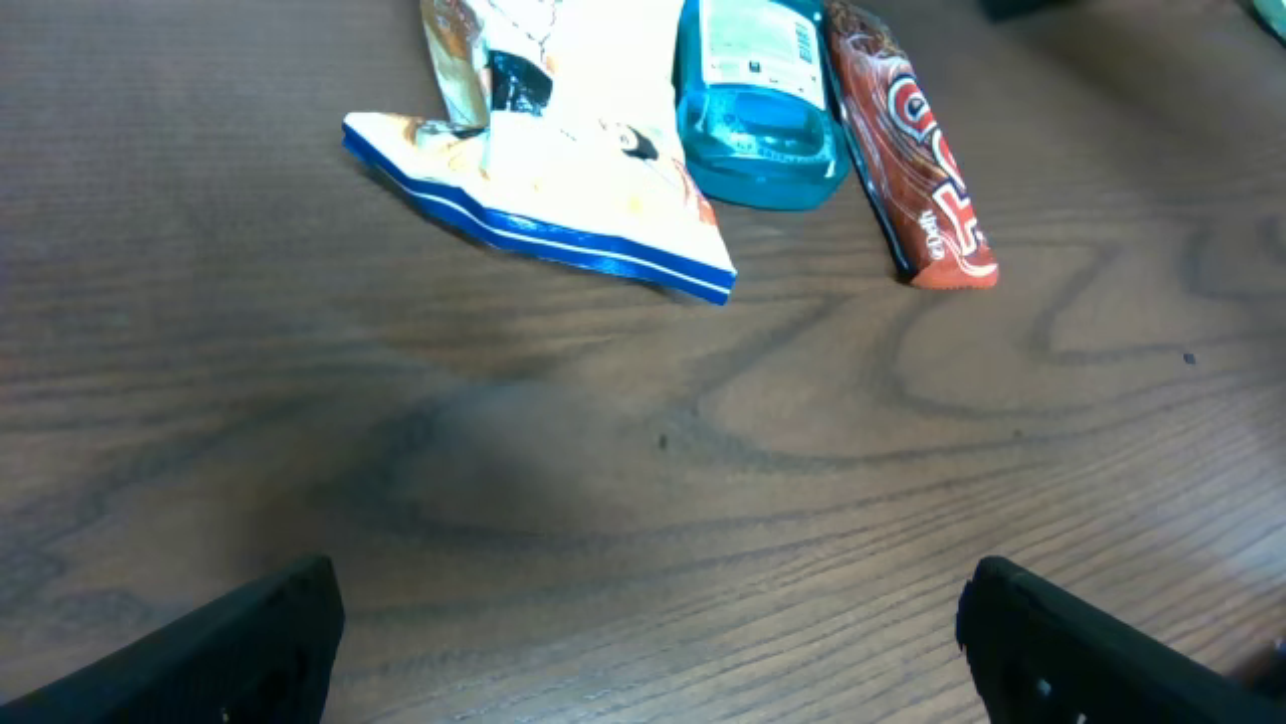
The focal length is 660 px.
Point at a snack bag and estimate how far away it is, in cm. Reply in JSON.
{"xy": [551, 171], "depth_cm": 21.8}
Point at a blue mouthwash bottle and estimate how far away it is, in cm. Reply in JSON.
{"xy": [760, 137], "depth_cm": 26.7}
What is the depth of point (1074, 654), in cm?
7.1
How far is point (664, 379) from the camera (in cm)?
24.8
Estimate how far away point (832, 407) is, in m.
0.27
